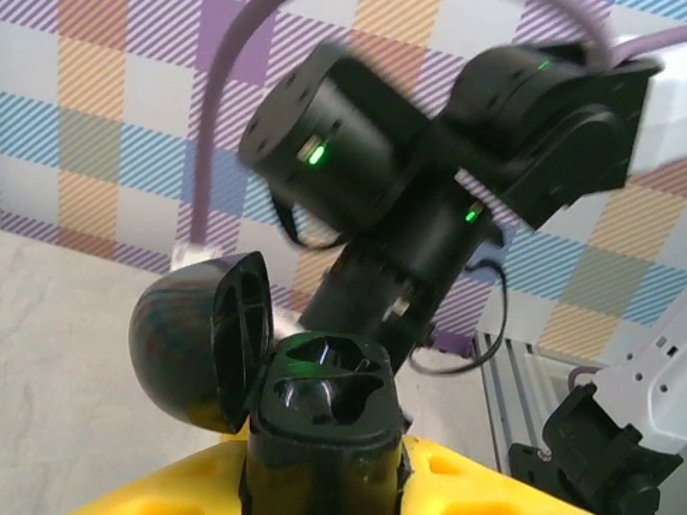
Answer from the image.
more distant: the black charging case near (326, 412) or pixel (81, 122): Pixel (81, 122).
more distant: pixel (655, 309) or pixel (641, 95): Pixel (655, 309).
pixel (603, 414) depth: 17 inches.
